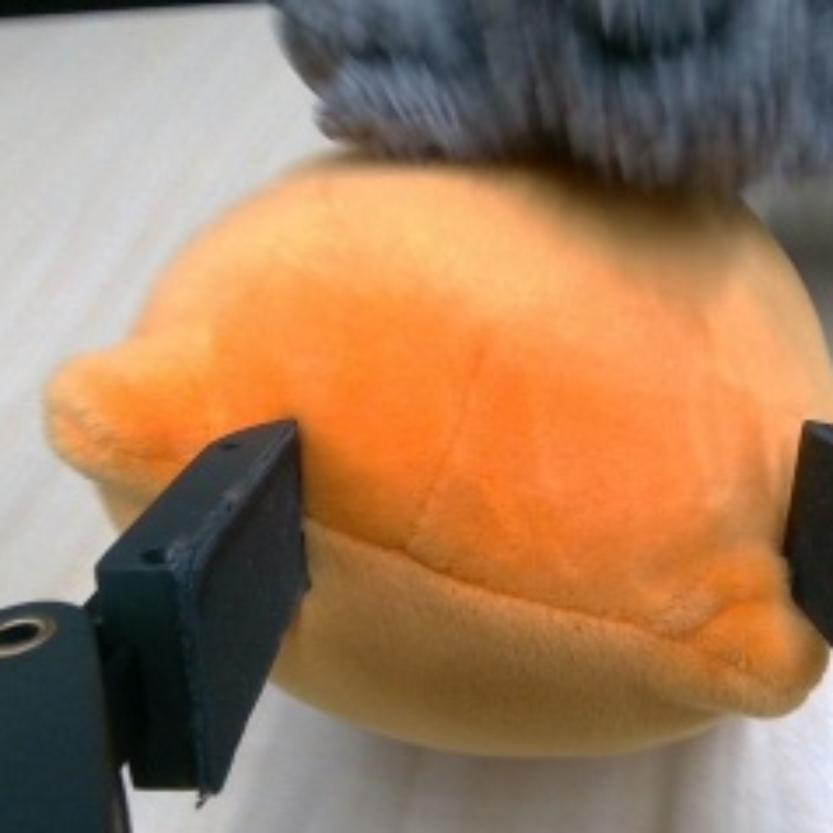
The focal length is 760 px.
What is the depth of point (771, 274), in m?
0.11
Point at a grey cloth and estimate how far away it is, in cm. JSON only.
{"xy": [712, 96], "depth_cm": 10.0}
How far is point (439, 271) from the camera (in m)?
0.09
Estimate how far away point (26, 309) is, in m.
0.29
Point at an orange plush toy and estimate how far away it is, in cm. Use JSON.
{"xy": [526, 341], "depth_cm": 8.5}
